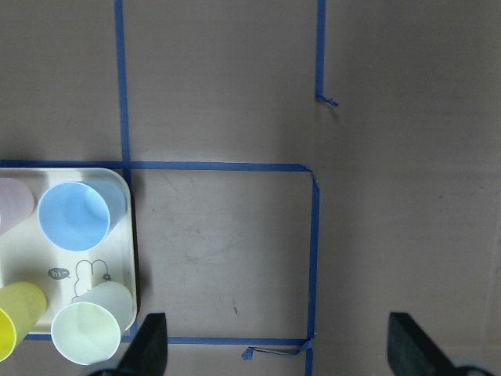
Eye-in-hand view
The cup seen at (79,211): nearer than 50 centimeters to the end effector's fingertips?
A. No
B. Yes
B
